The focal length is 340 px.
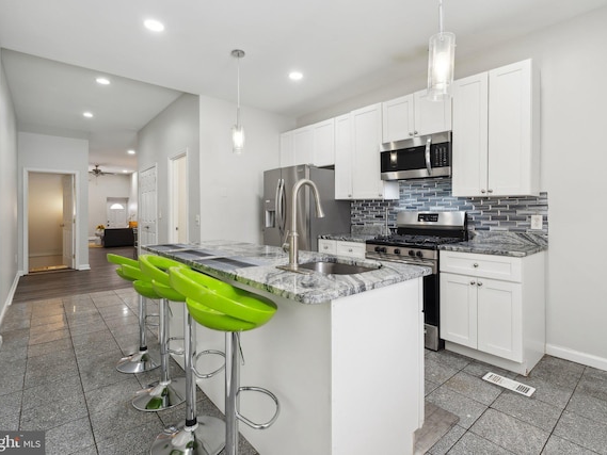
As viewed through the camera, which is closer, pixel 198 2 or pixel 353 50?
pixel 198 2

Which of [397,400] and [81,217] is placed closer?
[397,400]

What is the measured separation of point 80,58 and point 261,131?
222 cm

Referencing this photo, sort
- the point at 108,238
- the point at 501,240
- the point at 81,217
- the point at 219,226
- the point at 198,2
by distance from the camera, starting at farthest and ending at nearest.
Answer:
the point at 108,238
the point at 81,217
the point at 219,226
the point at 501,240
the point at 198,2

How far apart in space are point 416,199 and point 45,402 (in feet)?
11.4

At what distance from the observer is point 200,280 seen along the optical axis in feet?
4.92

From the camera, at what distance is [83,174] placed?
7.17 meters

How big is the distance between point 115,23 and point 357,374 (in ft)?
10.2

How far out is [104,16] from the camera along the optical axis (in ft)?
8.60

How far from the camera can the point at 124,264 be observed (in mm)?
2490

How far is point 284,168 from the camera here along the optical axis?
4235 millimetres

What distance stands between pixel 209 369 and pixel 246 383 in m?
0.55

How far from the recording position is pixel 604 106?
2420 millimetres

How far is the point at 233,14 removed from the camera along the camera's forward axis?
8.45 feet

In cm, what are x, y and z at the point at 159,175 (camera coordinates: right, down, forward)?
(-237, -86, 566)

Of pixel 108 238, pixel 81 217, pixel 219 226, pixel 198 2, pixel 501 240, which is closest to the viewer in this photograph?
pixel 198 2

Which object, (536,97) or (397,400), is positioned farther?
(536,97)

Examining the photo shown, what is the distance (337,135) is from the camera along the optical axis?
13.5ft

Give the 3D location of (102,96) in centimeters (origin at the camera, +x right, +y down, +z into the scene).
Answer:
(-279, -183, 480)

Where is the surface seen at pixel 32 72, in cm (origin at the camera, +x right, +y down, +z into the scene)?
(-316, -181, 405)

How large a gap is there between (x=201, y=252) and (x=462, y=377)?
2.07 meters

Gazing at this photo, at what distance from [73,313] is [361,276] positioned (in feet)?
13.1

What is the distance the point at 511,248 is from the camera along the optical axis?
2.52 metres
